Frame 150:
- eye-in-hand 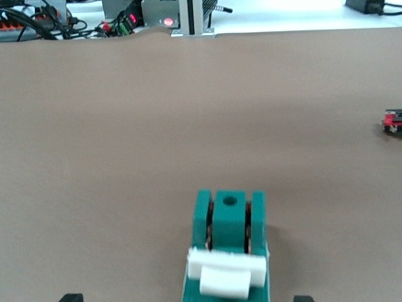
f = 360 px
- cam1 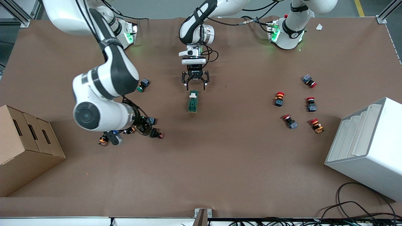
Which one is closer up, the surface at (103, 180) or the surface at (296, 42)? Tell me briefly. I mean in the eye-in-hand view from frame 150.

That's the surface at (103, 180).

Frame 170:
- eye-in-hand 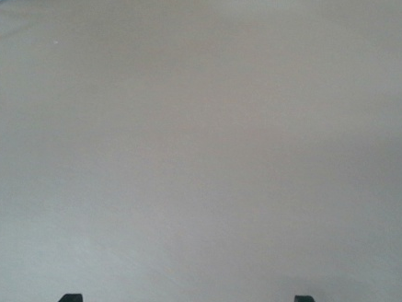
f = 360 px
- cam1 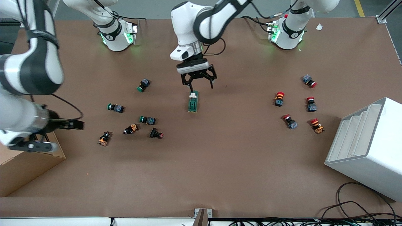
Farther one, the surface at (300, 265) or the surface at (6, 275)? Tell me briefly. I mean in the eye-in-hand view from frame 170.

Looks like the surface at (6, 275).

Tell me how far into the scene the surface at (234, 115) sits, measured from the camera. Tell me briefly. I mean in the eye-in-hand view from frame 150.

Approximately 15.9 in.

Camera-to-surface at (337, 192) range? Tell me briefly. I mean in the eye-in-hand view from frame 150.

Depth: 11.1 in.

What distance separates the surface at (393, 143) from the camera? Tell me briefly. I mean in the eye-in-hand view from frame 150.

That's 13.3 in.

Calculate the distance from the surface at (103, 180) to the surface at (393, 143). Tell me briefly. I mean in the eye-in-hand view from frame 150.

I'd say 10.8 in.

